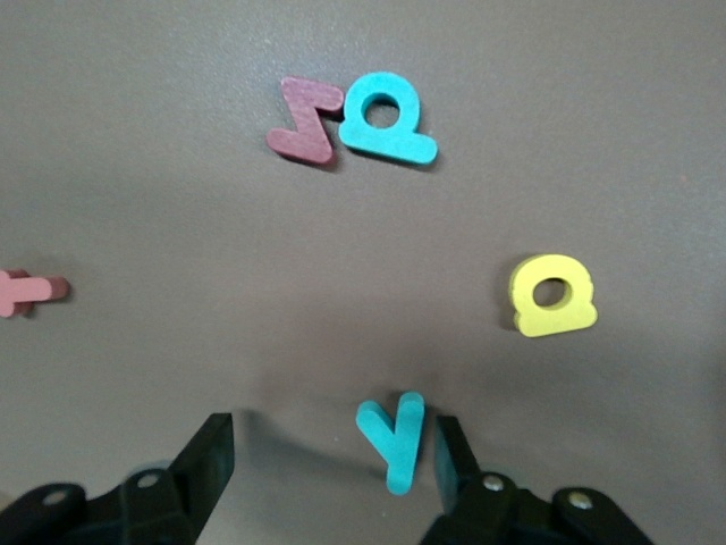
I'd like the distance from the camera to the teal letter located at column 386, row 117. 0.144m
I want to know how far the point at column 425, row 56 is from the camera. 0.140m
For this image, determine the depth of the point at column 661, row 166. 0.135m
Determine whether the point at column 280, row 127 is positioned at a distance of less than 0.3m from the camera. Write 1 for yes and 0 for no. 1
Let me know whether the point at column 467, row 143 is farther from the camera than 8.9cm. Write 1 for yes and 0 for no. 1
